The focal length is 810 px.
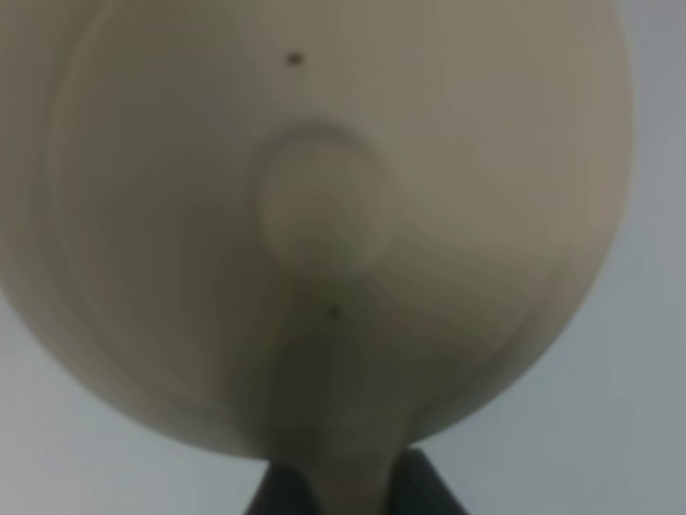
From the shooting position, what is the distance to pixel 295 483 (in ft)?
0.339

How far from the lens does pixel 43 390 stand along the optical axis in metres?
0.210

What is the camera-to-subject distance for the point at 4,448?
0.715ft

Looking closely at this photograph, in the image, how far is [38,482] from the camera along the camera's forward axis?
229 millimetres

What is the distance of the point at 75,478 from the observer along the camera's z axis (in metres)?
0.230

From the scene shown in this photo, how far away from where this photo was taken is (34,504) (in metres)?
0.233
